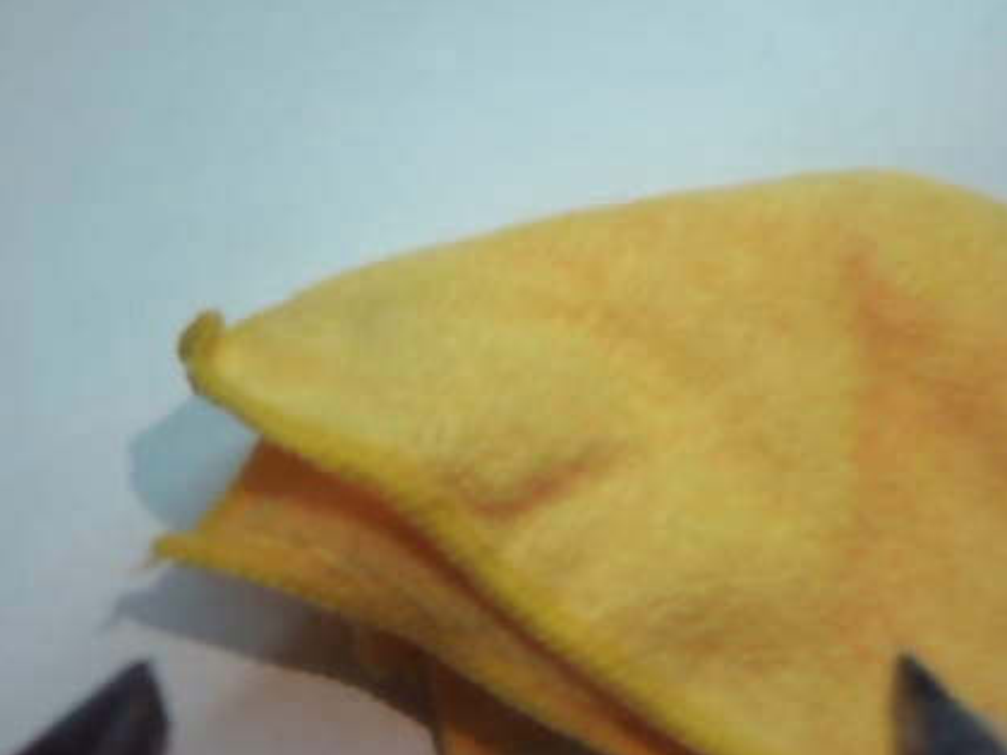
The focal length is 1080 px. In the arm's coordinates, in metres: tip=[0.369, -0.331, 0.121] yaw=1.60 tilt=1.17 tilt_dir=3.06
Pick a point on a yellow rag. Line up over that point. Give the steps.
Yellow rag: at (665, 463)
Where the gripper would land: below the picture
Offset right in the picture ~ 0.029 m
Offset up in the picture ~ 0.051 m
Picture right, in the arm's axes = (cos(yaw), sin(yaw)) = (cos(1.60), sin(1.60)) = (-0.029, 1.000)
Picture up, in the arm's axes = (-sin(yaw), cos(yaw)) = (-1.000, -0.029)
Move = offset right * picture right + offset up * picture up = 0.029 * (-0.029, 1.000) + 0.051 * (-1.000, -0.029) = (-0.052, 0.028) m
Goal = tip + move = (0.369, -0.331) + (-0.052, 0.028) = (0.317, -0.303) m
Distance to move = sqrt((-0.052)**2 + 0.028**2) = 0.059 m
Already lined up (within 0.02 m)? 0.059 >= 0.02, so no
